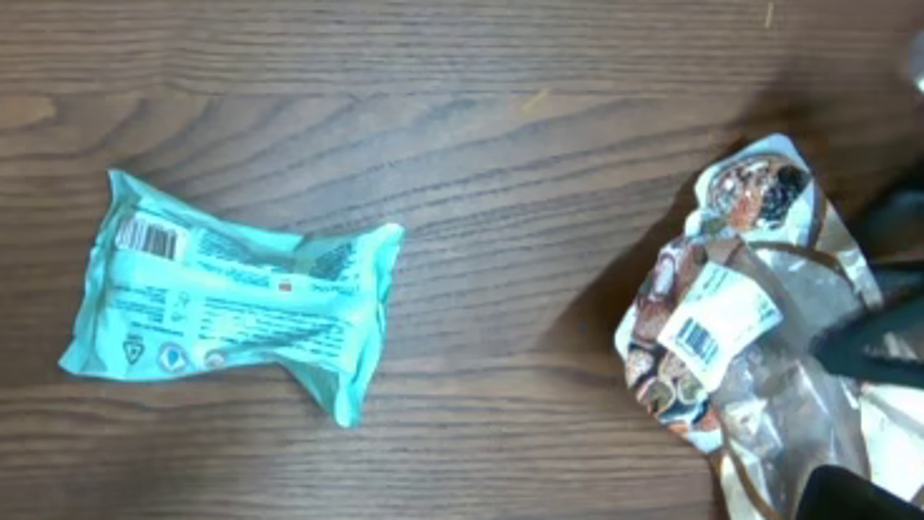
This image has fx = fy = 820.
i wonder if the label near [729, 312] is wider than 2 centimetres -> yes
